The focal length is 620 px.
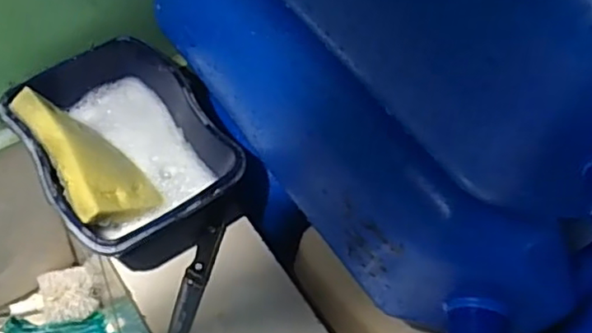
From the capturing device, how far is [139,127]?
613 millimetres

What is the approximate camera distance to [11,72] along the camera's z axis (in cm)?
55.9

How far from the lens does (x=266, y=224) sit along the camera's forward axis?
2.271 feet

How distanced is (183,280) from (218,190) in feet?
0.32

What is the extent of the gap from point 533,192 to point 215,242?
1.098ft

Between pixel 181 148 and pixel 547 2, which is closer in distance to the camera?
pixel 547 2

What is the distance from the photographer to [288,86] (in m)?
0.44

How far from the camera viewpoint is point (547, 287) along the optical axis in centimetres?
40.6

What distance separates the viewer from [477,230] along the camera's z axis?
0.38m

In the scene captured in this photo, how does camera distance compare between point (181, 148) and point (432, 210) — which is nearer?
point (432, 210)

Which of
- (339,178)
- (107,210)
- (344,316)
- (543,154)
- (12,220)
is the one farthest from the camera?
(12,220)

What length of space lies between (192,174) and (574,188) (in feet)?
1.22

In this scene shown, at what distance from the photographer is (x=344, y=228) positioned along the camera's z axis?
0.45m

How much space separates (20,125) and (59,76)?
0.07 m

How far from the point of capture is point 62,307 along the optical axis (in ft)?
2.75

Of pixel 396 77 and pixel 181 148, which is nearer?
pixel 396 77

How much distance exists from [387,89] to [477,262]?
124mm

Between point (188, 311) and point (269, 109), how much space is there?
0.672 ft

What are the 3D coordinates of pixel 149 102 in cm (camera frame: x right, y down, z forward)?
(-15.2, -6.7, 62.6)

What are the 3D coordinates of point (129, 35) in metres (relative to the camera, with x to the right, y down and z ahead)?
(-0.164, -0.130, 0.592)

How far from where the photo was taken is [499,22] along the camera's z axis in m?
0.27

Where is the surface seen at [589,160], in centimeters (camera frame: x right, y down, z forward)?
(12.6, -0.3, 28.8)

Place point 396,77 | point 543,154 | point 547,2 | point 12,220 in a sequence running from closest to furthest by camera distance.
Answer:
point 547,2 < point 543,154 < point 396,77 < point 12,220
